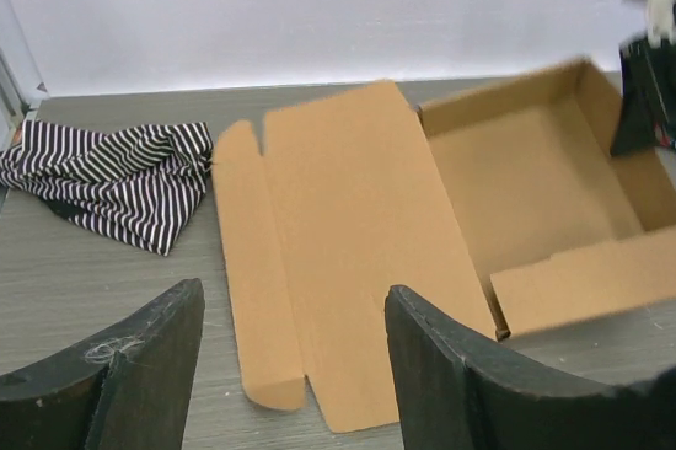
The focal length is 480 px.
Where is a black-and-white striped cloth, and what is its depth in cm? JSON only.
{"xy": [130, 186], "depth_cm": 56.9}
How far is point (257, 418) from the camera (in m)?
0.431
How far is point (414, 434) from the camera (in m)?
0.112
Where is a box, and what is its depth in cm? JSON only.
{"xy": [488, 202], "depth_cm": 53.2}
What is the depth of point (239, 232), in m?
0.508
